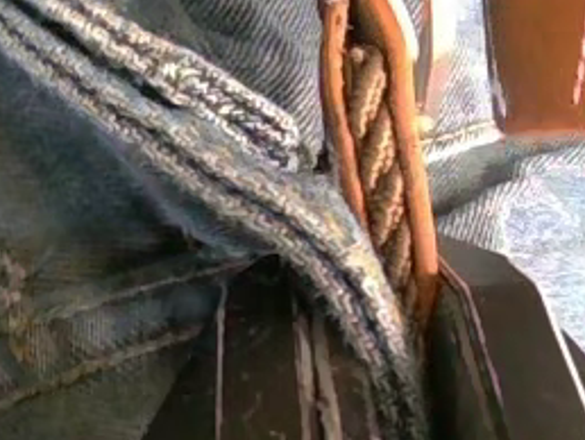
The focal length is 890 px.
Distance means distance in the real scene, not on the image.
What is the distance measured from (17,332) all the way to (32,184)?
17 mm

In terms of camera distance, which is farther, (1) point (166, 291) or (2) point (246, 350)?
(1) point (166, 291)

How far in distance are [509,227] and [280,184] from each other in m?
0.096

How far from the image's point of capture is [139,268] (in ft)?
0.347

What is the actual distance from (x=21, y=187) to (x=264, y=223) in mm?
41

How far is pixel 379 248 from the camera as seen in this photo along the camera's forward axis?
2.98 inches

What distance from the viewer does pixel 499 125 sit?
4.68 inches

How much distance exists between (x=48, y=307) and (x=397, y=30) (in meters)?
0.048

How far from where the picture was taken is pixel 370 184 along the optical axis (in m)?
0.077

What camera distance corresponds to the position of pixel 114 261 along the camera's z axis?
0.342ft

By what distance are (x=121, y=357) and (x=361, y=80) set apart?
0.142 ft

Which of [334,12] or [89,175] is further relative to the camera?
[89,175]

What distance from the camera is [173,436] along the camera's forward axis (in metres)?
0.063

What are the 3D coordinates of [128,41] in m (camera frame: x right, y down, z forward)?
(-0.013, -0.014, 0.073)

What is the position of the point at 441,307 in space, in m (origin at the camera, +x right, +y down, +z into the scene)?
(0.012, 0.007, 0.073)

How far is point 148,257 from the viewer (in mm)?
107

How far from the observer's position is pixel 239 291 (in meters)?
0.073

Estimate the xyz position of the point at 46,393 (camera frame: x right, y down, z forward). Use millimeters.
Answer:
(-26, 18, 94)

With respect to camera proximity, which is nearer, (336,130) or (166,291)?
(336,130)

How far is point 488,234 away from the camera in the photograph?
0.152 meters
